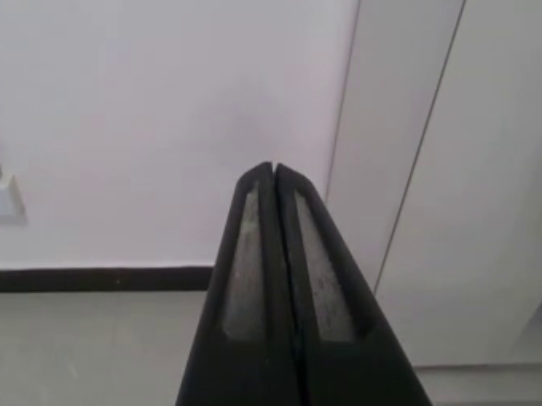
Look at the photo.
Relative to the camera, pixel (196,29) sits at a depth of 27.1 in.
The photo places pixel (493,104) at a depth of 19.7 in.
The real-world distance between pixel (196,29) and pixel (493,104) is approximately 15.2 in.
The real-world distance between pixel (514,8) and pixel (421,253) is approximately 11.8 in.
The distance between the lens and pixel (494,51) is 18.3 in.
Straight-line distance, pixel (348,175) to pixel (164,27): 12.7 in.
